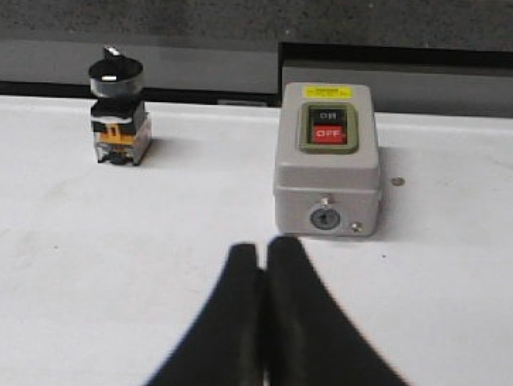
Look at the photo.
Q1. What's the end-to-end length of the black-knobbed selector switch at pixel (118,128)?
[A] 13 in [B] 28 in [C] 6 in [D] 3 in
A1. [D]

Q2. Tell me if the black-knobbed selector switch at pixel (118,128) is wider than 0.6 in.
[A] Yes [B] No
A2. [A]

Q3. What is the distance between the camera and the black-knobbed selector switch at pixel (118,128)?
[A] 18 in [B] 25 in [C] 35 in
A3. [A]

